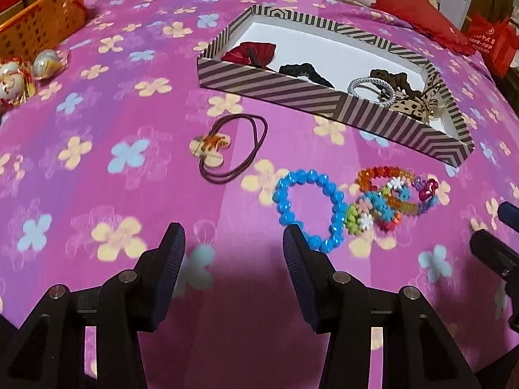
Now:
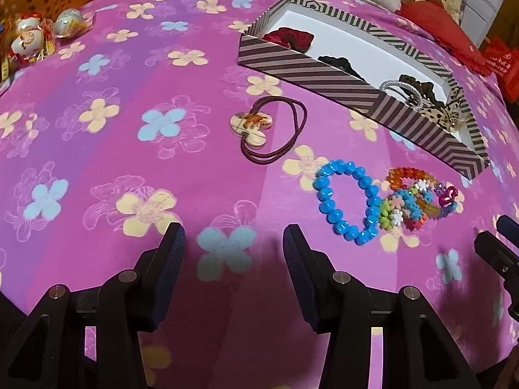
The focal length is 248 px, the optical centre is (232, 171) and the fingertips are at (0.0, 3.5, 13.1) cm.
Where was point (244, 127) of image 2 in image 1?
[202, 150]
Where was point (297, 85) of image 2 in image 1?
[259, 99]
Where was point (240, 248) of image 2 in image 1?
[200, 266]
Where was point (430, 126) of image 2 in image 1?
[401, 120]
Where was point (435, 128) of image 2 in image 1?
[406, 121]
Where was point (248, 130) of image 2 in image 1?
[206, 152]
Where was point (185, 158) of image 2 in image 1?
[149, 186]
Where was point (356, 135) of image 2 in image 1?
[321, 140]
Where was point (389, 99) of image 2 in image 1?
[352, 99]
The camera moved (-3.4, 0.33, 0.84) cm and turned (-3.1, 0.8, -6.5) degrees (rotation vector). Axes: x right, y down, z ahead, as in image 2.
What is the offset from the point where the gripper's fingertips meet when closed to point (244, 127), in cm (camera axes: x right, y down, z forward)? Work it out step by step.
Same point in image 1: (202, 150)
Lens distortion: small
Without the rotation = (202, 150) rotated by (3.1, -0.8, 6.5) degrees = (202, 133)
Shift in x = 202 - 244 = -42 px
Pixels from centre = 202 - 232 = -30 px
Depth = (focal length * move right - pixels from centre * move ahead) / shift = (248 * (-3.4) - (-30) * 0.84) / (-42) = (-843.2 - (-25.2)) / (-42) = -818 / (-42) = 19.5 cm
Right of the camera = (x - centre x) * depth / focal length = (244 - 232) * 19.5 / 248 = 0.9 cm
Down from the camera = (y - centre y) * depth / focal length = (127 - 171) * 19.5 / 248 = -3.5 cm
From the fingertips = (right, down, depth) - fingertips = (0.9, -3.5, 19.5) - (0.0, 3.5, 13.1) = (0.9, -7.0, 6.4) cm
Between the fingers? no
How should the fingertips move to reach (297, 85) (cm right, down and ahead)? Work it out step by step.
Same point in image 1: (259, 99)
Lens distortion: too large to triangulate
Depth: about 23.8 cm
Right of the camera: about 6.7 cm
Down from the camera: about -8.8 cm
From the fingertips = (right, down, depth) - fingertips = (6.7, -8.8, 23.8) - (0.0, 3.5, 13.1) = (6.7, -12.3, 10.7) cm
Between the fingers? no
